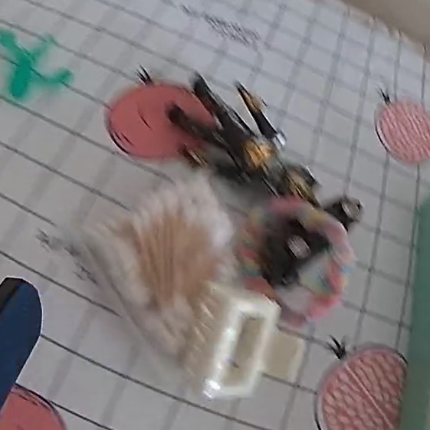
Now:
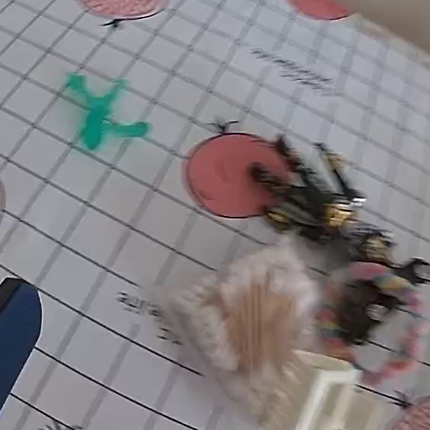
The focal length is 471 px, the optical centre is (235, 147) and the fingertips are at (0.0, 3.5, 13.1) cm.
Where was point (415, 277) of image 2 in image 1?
[343, 215]
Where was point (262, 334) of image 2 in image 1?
[174, 267]
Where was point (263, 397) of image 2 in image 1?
[177, 333]
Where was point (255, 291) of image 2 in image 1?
[167, 223]
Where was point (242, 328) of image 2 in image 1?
[154, 261]
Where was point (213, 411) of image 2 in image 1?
[130, 352]
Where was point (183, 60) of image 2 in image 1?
[111, 18]
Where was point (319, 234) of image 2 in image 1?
[239, 174]
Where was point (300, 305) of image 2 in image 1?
[214, 238]
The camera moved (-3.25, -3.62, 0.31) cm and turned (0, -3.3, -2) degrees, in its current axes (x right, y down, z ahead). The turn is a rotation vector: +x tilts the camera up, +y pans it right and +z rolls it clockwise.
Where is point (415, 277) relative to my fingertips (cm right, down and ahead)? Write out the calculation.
Match in image 1: (343, 215)
Lens distortion: too large to triangulate
Depth ≈ 26.2 cm
Right of the camera ≈ 10.9 cm
Down from the camera ≈ 7.9 cm
Offset = (right, down, depth) − fingertips = (10.9, 7.9, 26.2) − (0.0, 3.5, 13.1) = (10.9, 4.4, 13.1) cm
Is that point where the fingertips would close? no
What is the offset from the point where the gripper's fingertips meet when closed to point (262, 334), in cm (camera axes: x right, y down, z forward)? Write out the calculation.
Match in image 1: (174, 267)
Lens distortion: too large to triangulate
Depth ≈ 22.3 cm
Right of the camera ≈ 1.4 cm
Down from the camera ≈ 9.4 cm
Offset = (right, down, depth) − fingertips = (1.4, 9.4, 22.3) − (0.0, 3.5, 13.1) = (1.4, 5.9, 9.2) cm
Is that point where the fingertips would close? no
